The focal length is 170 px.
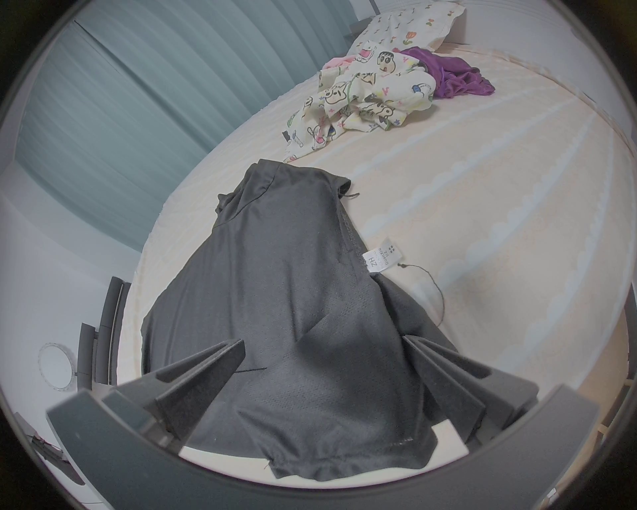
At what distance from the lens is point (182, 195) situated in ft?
2.340

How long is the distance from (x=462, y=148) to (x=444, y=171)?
0.171ft

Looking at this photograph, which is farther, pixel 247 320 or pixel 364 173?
pixel 364 173

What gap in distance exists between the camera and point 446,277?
112mm

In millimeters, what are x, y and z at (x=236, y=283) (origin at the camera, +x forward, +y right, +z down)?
(208, -106, 37)

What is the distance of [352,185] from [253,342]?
0.673ft

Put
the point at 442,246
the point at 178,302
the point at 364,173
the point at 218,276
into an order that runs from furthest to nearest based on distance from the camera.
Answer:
1. the point at 178,302
2. the point at 218,276
3. the point at 364,173
4. the point at 442,246

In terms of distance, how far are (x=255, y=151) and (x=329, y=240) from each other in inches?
16.38

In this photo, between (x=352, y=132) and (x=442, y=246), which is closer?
(x=442, y=246)

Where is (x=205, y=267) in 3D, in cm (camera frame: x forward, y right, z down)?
(25.9, -18.9, 2.1)

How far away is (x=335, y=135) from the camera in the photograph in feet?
0.840

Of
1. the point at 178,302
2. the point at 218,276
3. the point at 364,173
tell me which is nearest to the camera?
the point at 364,173

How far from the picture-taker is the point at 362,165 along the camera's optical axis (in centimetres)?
20.1

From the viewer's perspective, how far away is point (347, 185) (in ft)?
0.612

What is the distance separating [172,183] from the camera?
1283 millimetres

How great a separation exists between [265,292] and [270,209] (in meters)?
0.121

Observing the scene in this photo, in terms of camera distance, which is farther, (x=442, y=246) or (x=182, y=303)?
(x=182, y=303)

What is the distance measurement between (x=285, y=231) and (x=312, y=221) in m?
0.037

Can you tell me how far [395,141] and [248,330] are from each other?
0.298 metres

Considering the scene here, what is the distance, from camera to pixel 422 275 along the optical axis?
0.121m

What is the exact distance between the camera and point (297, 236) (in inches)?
7.48

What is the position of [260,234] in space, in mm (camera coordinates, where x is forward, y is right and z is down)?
(226, -77, -28)

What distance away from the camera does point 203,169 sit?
2.358 feet
